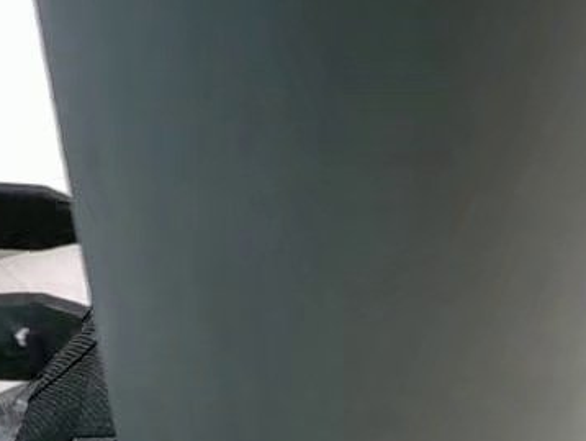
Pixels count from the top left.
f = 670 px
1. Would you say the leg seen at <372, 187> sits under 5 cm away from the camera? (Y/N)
Y
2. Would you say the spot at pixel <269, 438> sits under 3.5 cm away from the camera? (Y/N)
N
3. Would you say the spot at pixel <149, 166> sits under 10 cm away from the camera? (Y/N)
Y
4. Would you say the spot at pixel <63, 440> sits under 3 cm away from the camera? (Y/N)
N
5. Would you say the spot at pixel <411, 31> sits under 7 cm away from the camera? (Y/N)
Y
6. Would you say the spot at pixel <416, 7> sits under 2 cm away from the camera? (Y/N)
N
